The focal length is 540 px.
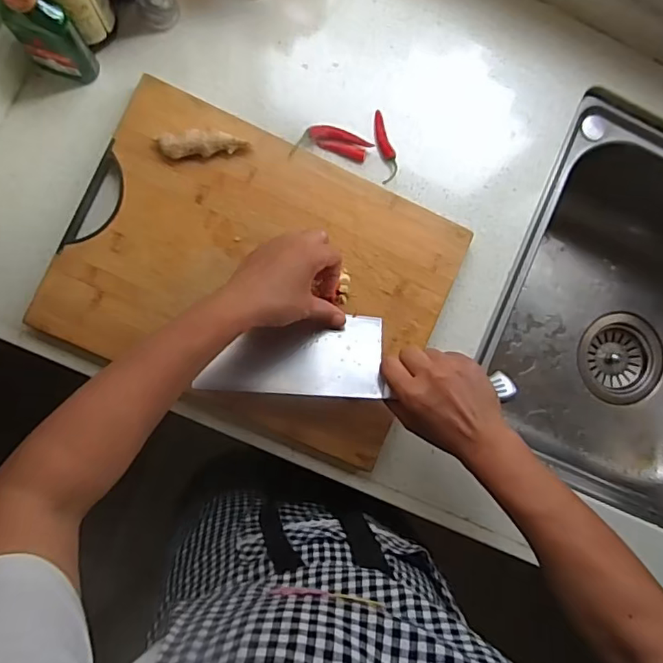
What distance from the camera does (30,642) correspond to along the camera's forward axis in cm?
25.4

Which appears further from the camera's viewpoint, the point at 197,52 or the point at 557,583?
the point at 197,52

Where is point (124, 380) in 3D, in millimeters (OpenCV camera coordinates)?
(-150, 35, 390)

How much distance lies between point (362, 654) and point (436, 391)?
0.720 ft

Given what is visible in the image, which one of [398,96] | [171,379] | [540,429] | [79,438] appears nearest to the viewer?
[79,438]

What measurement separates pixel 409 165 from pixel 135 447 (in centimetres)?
39.9

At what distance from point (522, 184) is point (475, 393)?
272 mm

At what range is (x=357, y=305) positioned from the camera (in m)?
0.56

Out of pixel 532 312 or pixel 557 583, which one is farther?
pixel 532 312

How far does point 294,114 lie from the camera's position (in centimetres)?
57.4

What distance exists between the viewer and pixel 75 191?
1.815ft

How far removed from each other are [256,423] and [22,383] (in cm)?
28.8

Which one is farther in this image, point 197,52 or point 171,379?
point 197,52

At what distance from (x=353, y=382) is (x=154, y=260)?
23.3cm

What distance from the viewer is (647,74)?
634 mm

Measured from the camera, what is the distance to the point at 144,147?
532 millimetres

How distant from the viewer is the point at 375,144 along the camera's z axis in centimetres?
57.6

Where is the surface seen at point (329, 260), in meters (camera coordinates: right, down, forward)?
(-0.002, -0.063, 0.480)

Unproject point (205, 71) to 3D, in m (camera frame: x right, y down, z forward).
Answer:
(-0.133, -0.275, 0.571)

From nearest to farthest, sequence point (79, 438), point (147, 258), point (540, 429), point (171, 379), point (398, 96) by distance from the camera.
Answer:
point (79, 438) → point (171, 379) → point (147, 258) → point (398, 96) → point (540, 429)

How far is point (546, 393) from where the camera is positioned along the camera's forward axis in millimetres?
809

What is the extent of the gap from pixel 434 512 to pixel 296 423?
178mm

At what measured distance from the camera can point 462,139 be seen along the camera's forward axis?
60.1 centimetres
